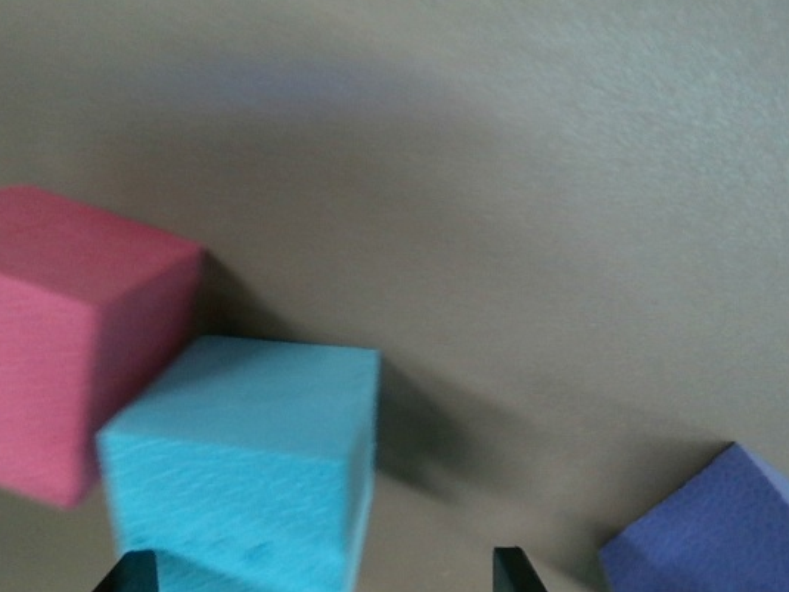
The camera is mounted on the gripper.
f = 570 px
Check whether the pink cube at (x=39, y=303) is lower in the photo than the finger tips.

no

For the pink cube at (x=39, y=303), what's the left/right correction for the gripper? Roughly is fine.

left: 2 in

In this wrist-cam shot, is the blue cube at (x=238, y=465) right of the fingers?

no

